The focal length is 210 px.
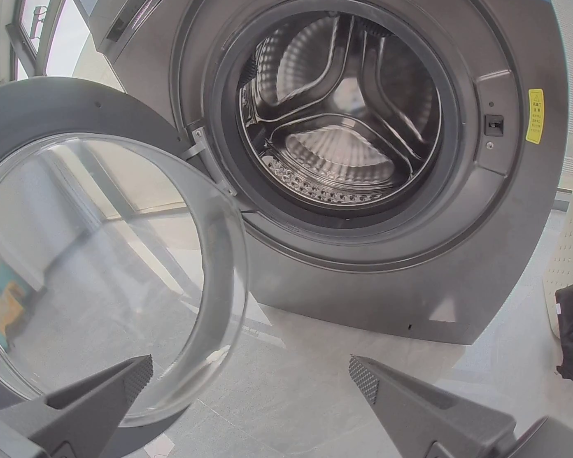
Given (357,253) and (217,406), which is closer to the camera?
(357,253)

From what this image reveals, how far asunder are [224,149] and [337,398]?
1.743 feet

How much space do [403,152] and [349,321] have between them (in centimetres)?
41.1

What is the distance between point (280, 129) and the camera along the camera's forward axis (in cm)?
56.5

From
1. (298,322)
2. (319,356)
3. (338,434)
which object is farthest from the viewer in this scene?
(298,322)

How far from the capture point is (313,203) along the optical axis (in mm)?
391

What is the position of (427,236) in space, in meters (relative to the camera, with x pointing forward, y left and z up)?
(0.273, -0.194, -0.007)

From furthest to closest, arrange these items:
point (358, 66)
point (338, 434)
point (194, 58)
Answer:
point (358, 66) > point (338, 434) > point (194, 58)

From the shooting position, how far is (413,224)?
0.271 metres

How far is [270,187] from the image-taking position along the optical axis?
382mm

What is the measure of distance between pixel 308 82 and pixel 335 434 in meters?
0.763

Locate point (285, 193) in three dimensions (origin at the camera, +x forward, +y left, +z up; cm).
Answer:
(39.1, 0.1, 6.5)

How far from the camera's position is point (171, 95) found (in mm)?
264

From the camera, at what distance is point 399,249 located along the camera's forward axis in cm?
30.6

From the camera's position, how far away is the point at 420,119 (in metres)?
0.408

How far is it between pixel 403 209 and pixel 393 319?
257 millimetres

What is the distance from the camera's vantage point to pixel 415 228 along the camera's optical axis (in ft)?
0.901

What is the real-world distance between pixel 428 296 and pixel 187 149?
0.460m

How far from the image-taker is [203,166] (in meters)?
0.327

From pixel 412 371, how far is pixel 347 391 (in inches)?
5.93

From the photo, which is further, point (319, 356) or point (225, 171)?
point (319, 356)

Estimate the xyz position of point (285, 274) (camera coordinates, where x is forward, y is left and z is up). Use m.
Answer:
(0.458, 0.002, -0.098)
